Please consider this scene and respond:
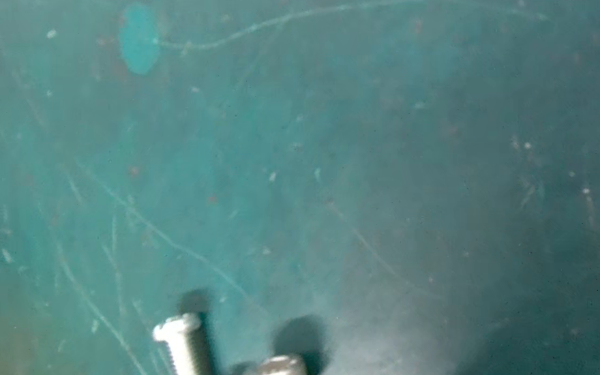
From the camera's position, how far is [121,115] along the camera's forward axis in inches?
5.09

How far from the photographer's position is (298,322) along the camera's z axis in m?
0.106

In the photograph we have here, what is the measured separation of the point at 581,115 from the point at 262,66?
0.069 meters

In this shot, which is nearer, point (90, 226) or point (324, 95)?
point (324, 95)

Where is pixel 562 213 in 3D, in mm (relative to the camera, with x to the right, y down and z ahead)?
(51, 4, 80)

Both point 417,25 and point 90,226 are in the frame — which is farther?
point 90,226

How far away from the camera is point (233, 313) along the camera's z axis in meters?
0.114

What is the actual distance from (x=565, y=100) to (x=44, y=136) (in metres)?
0.127

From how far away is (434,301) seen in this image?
0.301ft

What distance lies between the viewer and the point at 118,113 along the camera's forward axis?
13.0cm

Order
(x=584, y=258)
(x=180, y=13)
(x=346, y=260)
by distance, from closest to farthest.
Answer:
(x=584, y=258) → (x=346, y=260) → (x=180, y=13)

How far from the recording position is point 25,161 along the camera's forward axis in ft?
0.469

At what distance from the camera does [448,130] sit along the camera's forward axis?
91 mm

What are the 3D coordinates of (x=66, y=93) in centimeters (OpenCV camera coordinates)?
(-5.5, -2.1, 13.7)

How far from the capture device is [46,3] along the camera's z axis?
140mm

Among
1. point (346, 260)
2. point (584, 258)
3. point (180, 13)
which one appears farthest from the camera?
point (180, 13)

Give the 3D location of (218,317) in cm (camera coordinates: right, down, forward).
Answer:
(-1.8, 2.9, 11.6)

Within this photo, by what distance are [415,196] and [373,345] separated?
3.2 centimetres

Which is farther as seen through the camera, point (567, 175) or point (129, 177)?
point (129, 177)

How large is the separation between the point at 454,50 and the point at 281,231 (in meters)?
0.052

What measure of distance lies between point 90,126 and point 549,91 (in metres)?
0.110

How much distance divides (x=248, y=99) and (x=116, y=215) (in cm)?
4.5

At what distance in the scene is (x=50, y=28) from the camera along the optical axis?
13.9 cm
